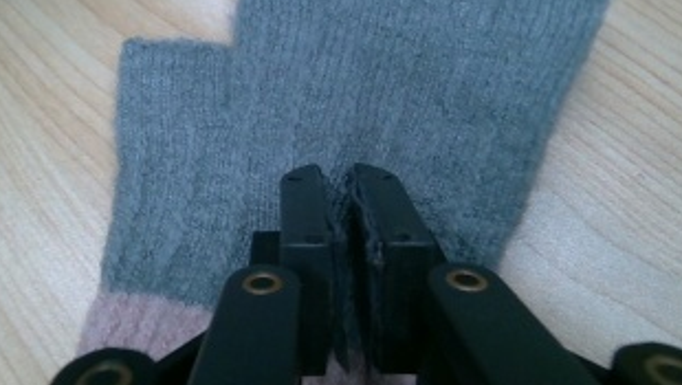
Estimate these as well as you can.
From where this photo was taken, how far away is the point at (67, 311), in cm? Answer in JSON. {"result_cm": 11.2}
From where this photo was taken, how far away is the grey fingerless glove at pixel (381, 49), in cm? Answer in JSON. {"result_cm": 10.8}
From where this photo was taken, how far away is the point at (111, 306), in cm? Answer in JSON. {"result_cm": 11.2}
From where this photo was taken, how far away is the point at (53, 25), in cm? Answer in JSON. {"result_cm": 13.0}
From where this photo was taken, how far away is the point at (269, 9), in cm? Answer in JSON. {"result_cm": 11.4}
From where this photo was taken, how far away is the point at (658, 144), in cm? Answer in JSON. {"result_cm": 12.6}
